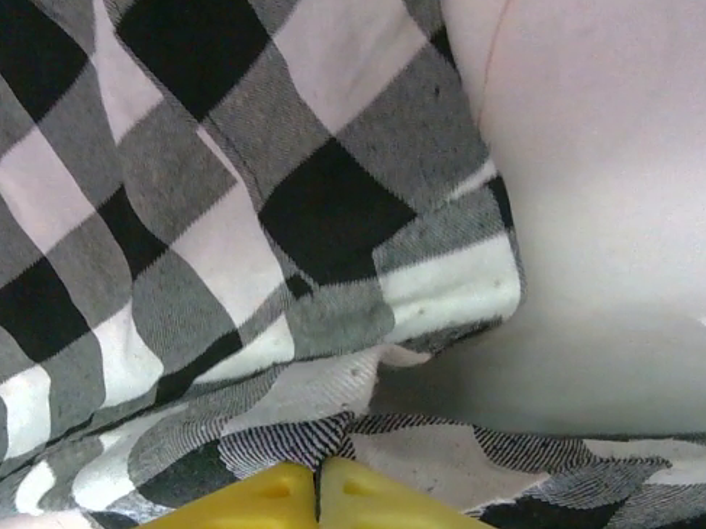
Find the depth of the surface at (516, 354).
0.205 m, roughly.
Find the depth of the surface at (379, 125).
0.190 m, roughly.
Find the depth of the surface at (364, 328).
0.200 m, roughly.
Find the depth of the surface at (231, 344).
0.226 m, roughly.
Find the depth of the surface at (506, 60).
0.176 m, roughly.
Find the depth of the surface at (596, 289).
0.191 m, roughly.
